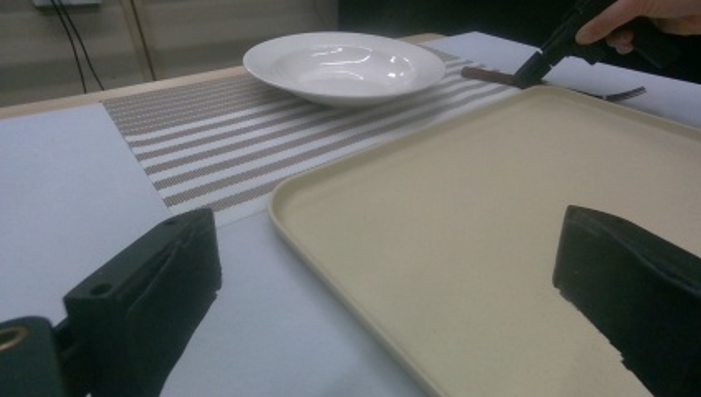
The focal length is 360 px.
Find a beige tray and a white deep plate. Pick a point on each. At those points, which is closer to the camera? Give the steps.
Beige tray: pixel (422, 222), depth ≈ 22.8 cm
White deep plate: pixel (344, 70), depth ≈ 43.3 cm
Depths: 22.8 < 43.3
Closer: beige tray
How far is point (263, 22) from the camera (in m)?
1.546
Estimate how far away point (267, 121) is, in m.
0.334
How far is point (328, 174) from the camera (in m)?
0.254
